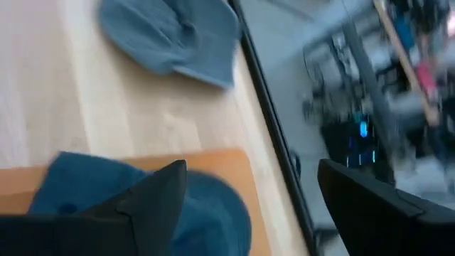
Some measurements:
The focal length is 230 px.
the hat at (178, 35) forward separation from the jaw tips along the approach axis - 27.9 cm
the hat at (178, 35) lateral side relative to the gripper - left
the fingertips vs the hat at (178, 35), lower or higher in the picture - lower
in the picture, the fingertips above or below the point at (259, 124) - below
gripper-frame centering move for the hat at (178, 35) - 8.8 cm to the left and 6.8 cm up
